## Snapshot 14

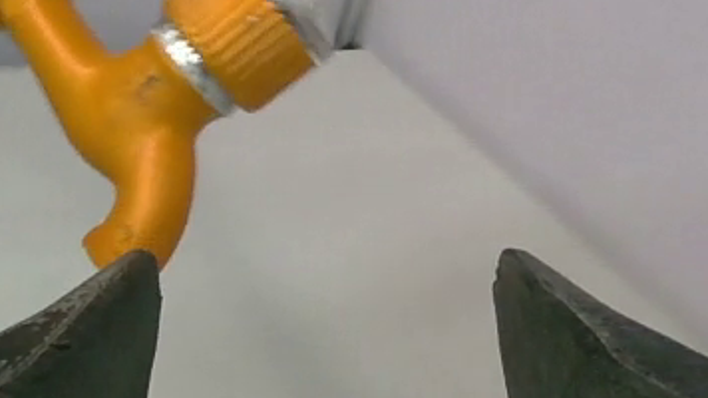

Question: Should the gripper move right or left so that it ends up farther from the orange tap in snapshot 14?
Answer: Right

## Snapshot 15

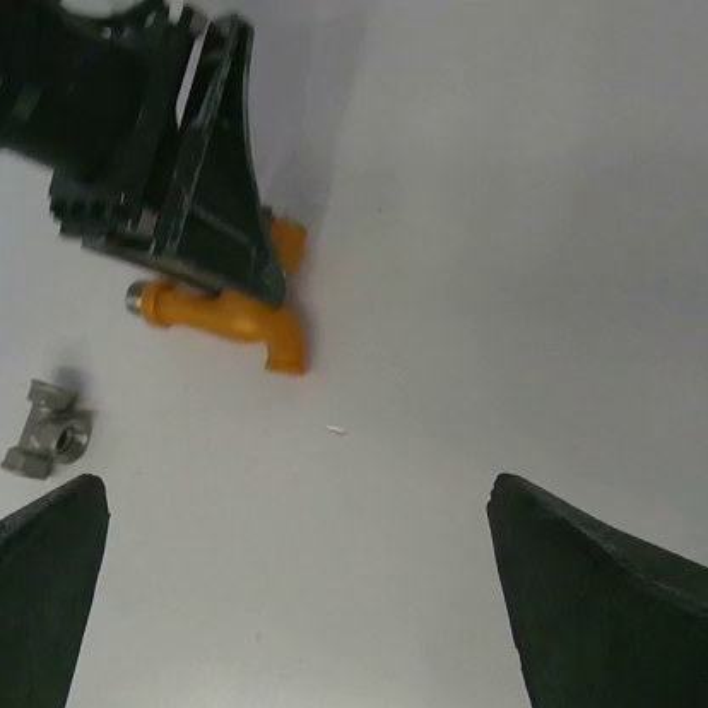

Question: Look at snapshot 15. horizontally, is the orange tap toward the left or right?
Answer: Left

